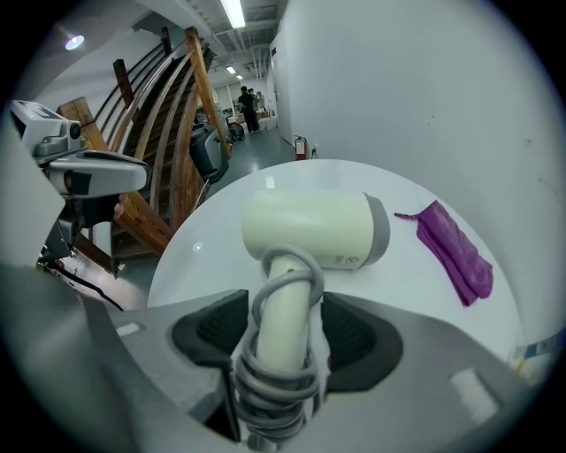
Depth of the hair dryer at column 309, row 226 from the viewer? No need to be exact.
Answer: about 4 inches
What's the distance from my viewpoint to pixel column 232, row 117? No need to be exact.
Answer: about 173 inches
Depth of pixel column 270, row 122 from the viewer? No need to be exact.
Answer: about 165 inches
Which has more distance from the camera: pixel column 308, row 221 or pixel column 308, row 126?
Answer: pixel column 308, row 126
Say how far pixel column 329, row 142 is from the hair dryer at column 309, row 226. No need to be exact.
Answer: about 43 inches
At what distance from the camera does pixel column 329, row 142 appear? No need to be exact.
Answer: about 36 inches
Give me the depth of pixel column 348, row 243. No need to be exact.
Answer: about 4 inches
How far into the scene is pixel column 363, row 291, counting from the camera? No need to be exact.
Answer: about 5 inches
